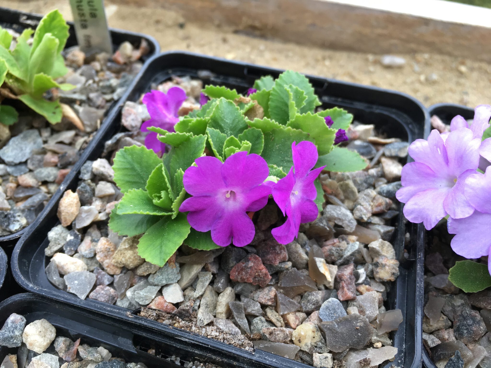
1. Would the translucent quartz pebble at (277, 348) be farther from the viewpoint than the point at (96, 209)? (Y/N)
N
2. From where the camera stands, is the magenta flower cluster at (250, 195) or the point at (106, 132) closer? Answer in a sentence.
For the magenta flower cluster at (250, 195) versus the point at (106, 132), closer to the camera is the magenta flower cluster at (250, 195).
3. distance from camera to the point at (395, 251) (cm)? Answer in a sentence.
Relative to the camera, the point at (395, 251) sits at a depth of 18.9 cm.
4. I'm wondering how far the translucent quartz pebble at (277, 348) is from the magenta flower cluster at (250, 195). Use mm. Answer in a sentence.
Taking depth into account, the magenta flower cluster at (250, 195) and the translucent quartz pebble at (277, 348) are 43 mm apart.
